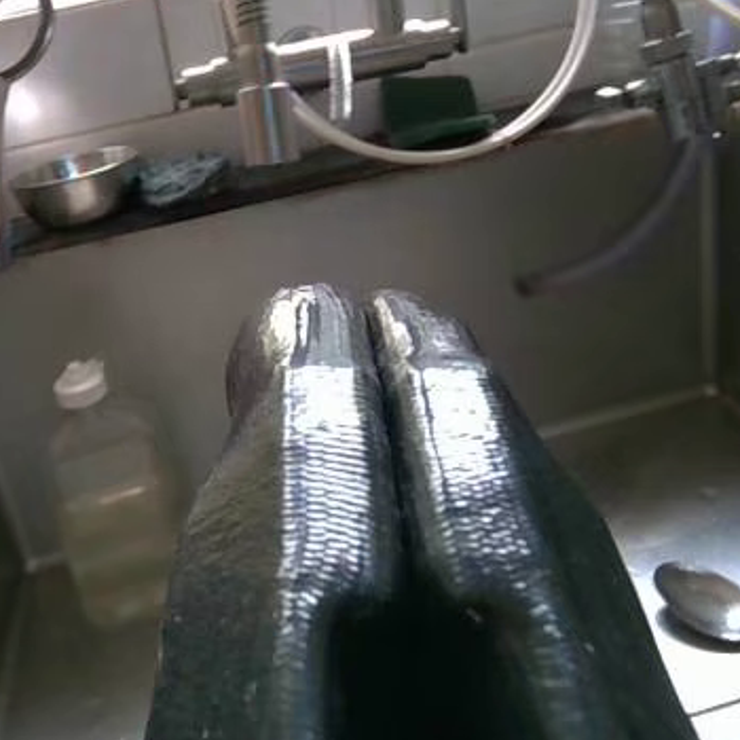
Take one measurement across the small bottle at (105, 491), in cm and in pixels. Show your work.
Actual size ≈ 6.4 cm
Opposite edges: (59, 499), (165, 482)
Size in pixels = sqrt((165 - 59)^2 + (499 - 482)^2) = 107 px
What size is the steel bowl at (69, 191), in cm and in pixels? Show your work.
Actual size ≈ 7.3 cm
Opposite edges: (21, 205), (135, 172)
Size in pixels = sqrt((135 - 21)^2 + (205 - 172)^2) = 119 px
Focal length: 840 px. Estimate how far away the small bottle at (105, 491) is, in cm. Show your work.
Depth = focal length * actual size / size in pixels = 840 * 6.4 / 107 = 50.2 cm
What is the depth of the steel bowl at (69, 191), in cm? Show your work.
Depth = focal length * actual size / size in pixels = 840 * 7.3 / 119 = 51.5 cm
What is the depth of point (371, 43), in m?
0.530
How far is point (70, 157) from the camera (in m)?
0.549
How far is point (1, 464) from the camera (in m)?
0.557
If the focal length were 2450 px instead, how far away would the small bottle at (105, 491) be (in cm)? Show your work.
Depth = focal length * actual size / size in pixels = 2450 * 6.4 / 107 = 146.5 cm
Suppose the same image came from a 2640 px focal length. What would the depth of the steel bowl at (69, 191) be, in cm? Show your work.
Depth = focal length * actual size / size in pixels = 2640 * 7.3 / 119 = 161.9 cm
